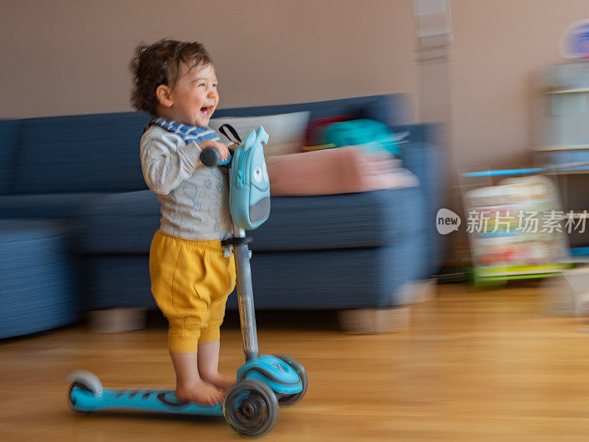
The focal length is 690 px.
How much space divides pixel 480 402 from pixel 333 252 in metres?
0.77

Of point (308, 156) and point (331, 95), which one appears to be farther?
point (331, 95)

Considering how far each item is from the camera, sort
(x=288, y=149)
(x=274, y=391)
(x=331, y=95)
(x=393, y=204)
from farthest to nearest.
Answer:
(x=331, y=95)
(x=288, y=149)
(x=393, y=204)
(x=274, y=391)

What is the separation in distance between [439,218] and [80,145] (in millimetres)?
1623

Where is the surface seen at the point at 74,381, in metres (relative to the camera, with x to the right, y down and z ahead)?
(-0.46, 0.34, 1.45)

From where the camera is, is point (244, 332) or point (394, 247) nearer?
point (244, 332)

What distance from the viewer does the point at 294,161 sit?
213cm

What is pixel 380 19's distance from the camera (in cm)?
326

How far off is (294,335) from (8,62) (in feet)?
8.52

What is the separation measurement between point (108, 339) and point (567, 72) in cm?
219

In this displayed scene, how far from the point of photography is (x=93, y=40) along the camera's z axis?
3.64m

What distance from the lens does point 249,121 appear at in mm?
2747

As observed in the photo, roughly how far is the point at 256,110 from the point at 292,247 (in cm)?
99

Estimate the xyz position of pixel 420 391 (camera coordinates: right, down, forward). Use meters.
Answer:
(0.27, 0.37, 1.49)

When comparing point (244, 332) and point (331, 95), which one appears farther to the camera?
point (331, 95)

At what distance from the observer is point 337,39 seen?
3.32 m

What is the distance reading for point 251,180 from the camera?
50.3 inches

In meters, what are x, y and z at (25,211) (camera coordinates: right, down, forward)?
(-1.05, -0.04, 2.70)

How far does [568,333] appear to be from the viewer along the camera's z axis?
195 centimetres

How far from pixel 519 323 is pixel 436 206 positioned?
2.91ft

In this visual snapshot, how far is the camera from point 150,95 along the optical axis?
1.39 m

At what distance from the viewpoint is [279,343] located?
2004mm

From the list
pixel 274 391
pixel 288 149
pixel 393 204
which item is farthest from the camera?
pixel 288 149
